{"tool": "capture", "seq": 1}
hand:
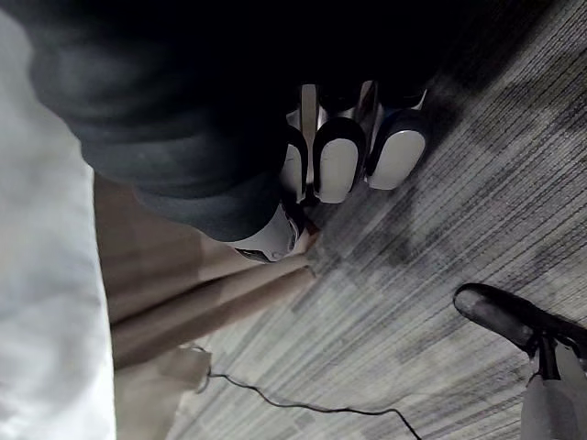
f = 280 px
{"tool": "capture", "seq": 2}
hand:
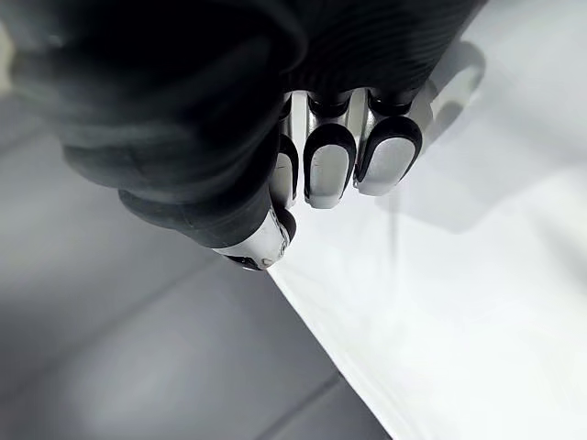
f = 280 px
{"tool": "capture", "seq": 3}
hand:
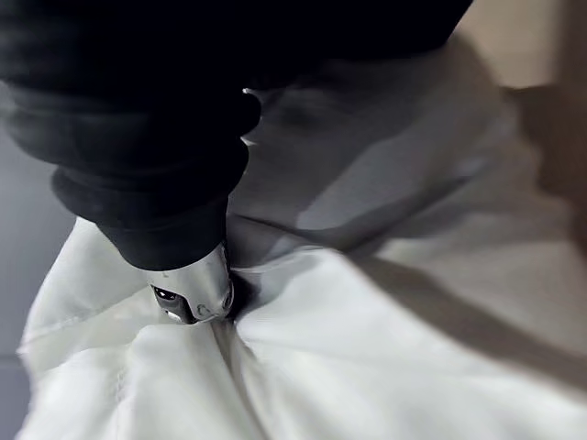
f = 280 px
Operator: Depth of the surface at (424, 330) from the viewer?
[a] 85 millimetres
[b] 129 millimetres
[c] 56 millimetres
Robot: a
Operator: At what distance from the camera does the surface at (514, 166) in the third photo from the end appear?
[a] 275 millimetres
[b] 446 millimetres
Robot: b
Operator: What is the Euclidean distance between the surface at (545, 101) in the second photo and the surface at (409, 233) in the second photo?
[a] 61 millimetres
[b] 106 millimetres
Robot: b
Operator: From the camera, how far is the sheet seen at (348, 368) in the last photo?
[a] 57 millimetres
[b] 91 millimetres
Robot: b
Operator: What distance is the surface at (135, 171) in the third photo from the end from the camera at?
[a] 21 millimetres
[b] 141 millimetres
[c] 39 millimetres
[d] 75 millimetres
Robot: d
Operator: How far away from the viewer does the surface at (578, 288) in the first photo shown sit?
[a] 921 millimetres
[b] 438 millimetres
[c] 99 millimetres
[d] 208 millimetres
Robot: b
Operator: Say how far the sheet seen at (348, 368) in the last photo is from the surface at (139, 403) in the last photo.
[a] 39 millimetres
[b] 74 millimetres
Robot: b
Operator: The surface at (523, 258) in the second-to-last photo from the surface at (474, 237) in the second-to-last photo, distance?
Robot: 25 millimetres
